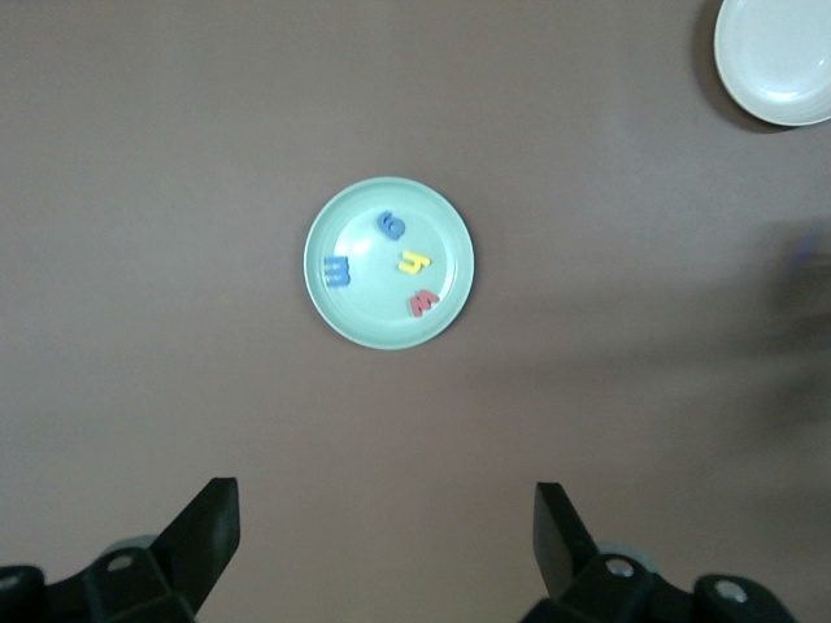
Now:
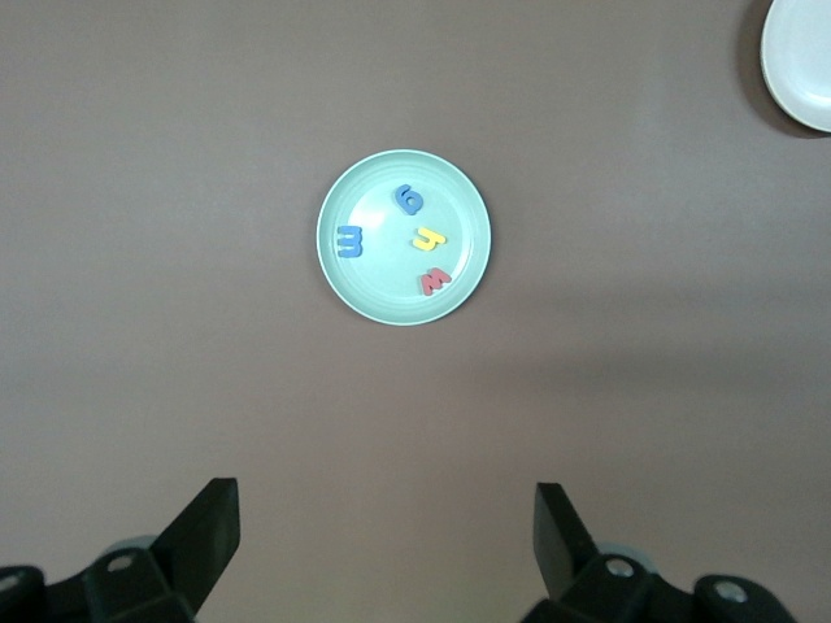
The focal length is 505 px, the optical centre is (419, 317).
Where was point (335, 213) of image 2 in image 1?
[320, 245]
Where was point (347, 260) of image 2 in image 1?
[336, 289]
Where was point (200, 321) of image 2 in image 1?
[197, 361]
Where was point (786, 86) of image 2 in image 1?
[743, 85]
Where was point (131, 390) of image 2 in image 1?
[134, 435]
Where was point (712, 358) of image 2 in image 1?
[703, 354]
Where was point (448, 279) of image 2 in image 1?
[436, 299]
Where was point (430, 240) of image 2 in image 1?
[415, 263]
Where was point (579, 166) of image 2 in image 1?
[553, 179]
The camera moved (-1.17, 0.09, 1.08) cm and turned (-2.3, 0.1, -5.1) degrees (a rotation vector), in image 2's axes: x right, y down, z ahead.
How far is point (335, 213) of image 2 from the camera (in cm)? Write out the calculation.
Same point in image 1: (320, 245)
Lens distortion: small
With the camera's turn undone = (320, 245) rotated by (2.3, -0.1, 5.1) degrees = (326, 216)
Disparity in x = 326 − 335 = -9 px, too small to triangulate
Estimated depth ≈ 58.1 cm
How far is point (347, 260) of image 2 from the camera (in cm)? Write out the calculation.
Same point in image 1: (336, 289)
Lens distortion: small
With the camera's turn undone = (336, 289) rotated by (2.3, -0.1, 5.1) degrees = (339, 261)
Disparity in x = 339 − 347 = -8 px, too small to triangulate
Estimated depth ≈ 59.5 cm
